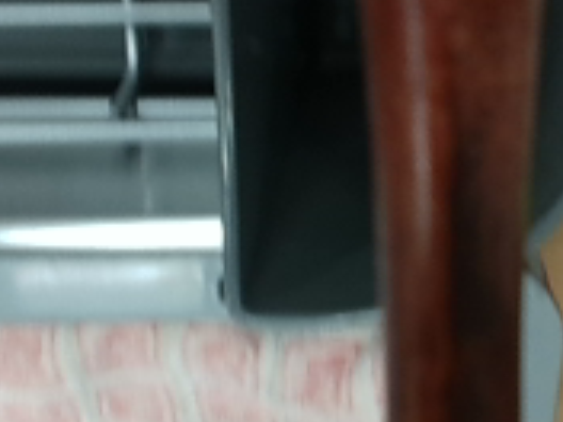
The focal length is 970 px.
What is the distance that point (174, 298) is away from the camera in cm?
18.5

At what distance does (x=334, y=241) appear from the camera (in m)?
0.161

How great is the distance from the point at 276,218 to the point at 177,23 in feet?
0.309

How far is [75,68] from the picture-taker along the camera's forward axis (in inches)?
9.78

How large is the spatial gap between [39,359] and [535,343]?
10.4 cm

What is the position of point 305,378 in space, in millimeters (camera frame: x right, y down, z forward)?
(5, 35, 205)

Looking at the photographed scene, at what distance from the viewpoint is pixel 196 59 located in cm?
24.5

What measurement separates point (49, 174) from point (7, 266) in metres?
0.025

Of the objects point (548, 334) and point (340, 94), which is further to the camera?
point (340, 94)

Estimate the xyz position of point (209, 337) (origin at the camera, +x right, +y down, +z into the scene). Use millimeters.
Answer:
(-15, 26, 206)

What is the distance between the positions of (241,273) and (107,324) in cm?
7.3

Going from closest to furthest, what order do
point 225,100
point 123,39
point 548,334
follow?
point 225,100 → point 548,334 → point 123,39

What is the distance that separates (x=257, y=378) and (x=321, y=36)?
8.2cm

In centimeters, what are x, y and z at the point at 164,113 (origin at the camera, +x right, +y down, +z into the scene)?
(-2.6, -2.2, 22.5)

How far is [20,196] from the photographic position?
18.9cm

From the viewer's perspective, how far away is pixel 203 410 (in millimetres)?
226

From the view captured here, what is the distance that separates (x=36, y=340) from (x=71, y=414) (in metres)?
0.026

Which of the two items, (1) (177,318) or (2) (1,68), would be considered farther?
(2) (1,68)

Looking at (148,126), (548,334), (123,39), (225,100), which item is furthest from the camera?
(123,39)

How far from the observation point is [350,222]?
6.55 inches

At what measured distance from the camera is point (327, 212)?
170mm

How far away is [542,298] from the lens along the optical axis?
0.181 meters

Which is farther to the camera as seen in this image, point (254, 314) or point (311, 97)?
point (311, 97)
